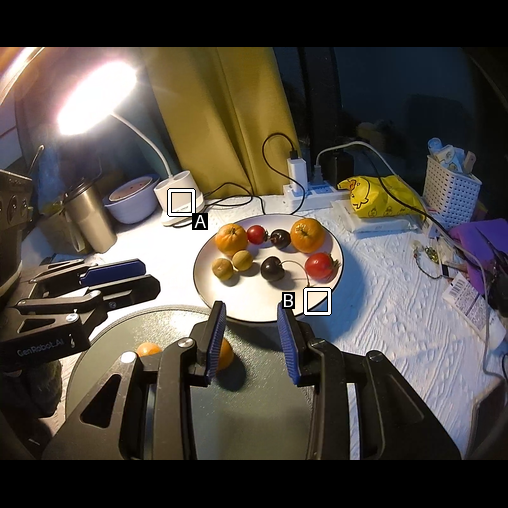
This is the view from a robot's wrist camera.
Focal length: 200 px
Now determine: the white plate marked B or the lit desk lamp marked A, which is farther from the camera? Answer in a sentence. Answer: The lit desk lamp sits farther back.
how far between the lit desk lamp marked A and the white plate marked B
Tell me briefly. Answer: Around 353 millimetres.
